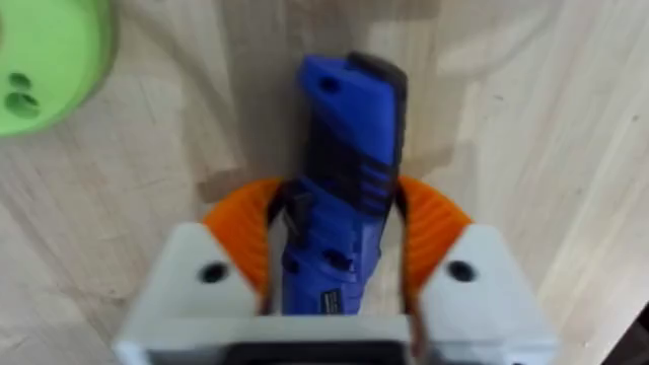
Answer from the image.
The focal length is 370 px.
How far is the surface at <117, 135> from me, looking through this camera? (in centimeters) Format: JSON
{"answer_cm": 17.9}
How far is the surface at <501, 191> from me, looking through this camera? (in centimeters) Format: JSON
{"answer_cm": 25.5}
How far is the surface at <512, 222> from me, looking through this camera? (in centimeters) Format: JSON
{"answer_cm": 27.7}
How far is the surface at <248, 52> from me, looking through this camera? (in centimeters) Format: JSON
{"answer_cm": 16.7}
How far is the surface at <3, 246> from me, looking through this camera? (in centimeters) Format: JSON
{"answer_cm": 20.7}
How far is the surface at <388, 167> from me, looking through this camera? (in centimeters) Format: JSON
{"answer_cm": 16.8}
